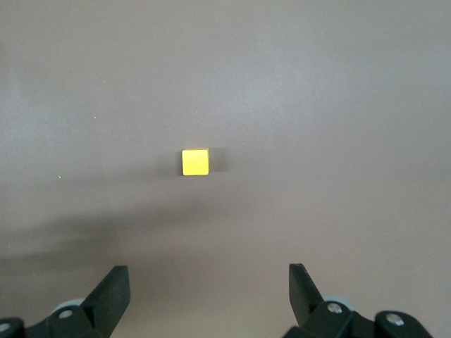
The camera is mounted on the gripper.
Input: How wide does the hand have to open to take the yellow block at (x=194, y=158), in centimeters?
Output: 5.1
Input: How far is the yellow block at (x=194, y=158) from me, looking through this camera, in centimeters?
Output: 53.7
